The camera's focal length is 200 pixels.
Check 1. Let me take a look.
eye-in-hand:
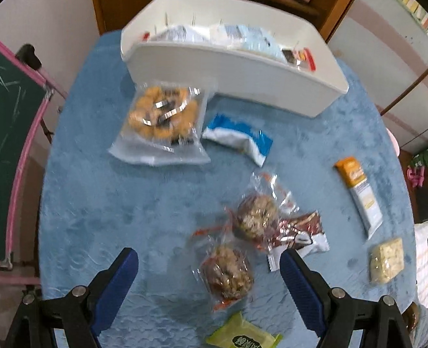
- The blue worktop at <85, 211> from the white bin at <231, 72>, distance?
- about 23.9 cm
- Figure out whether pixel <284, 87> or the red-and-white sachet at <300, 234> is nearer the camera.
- the red-and-white sachet at <300, 234>
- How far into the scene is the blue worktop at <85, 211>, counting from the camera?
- about 18.7 cm
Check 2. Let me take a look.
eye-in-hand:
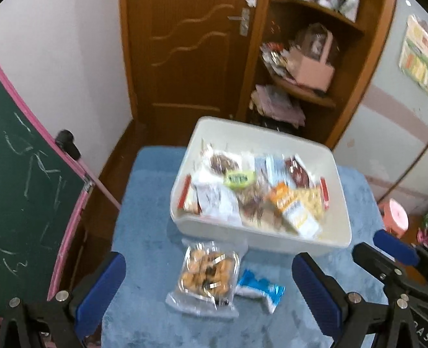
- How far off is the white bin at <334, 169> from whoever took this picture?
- about 38.2 cm
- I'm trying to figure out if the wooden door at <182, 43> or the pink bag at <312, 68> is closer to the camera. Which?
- the pink bag
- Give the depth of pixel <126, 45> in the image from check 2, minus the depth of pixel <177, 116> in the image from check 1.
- 87.1 cm
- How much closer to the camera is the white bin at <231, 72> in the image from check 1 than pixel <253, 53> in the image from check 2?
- 89.8 cm
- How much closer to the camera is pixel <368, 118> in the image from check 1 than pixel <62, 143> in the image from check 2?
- 10.0 cm
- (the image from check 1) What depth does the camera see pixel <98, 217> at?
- about 18.7 cm
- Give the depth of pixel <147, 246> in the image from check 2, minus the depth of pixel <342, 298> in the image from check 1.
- 25.9 cm
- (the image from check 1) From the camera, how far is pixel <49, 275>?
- about 14.9 cm
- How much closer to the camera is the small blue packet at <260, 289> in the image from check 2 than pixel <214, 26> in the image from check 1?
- 8.9 cm
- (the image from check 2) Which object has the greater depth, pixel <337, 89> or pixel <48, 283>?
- pixel <337, 89>
